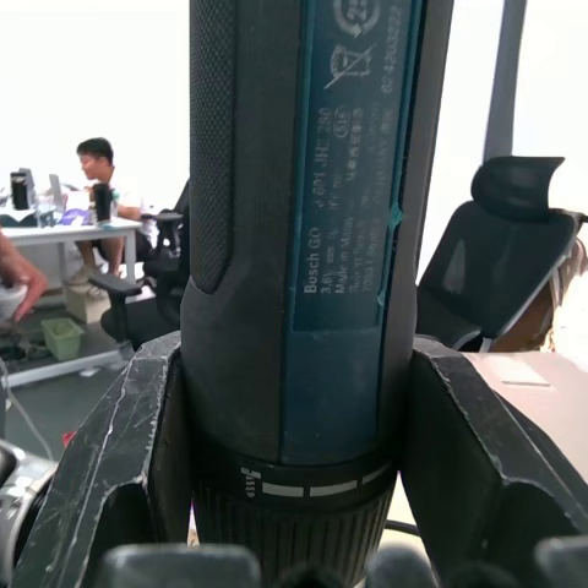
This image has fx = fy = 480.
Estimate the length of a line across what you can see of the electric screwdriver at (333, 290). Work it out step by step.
Physical size ≈ 3.3 cm
Endpoints: (188, 286), (415, 293)
Apparent size = √((415 − 188)² + (293 − 286)²) = 227 px
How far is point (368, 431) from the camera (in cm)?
7.3
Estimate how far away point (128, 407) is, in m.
0.066
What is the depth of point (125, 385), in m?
0.071
